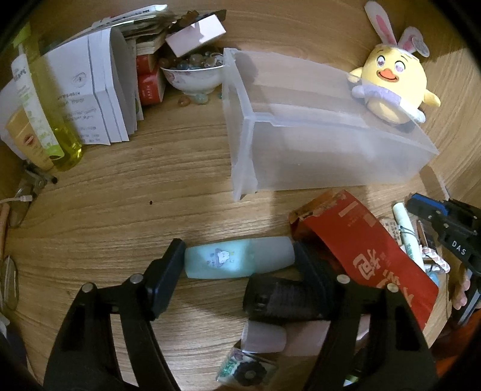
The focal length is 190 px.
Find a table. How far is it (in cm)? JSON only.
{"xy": [150, 168], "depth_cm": 15.9}
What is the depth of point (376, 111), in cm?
22.9
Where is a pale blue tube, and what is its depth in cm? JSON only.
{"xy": [240, 263], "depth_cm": 10.5}
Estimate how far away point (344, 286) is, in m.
0.063
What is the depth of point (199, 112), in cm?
21.4
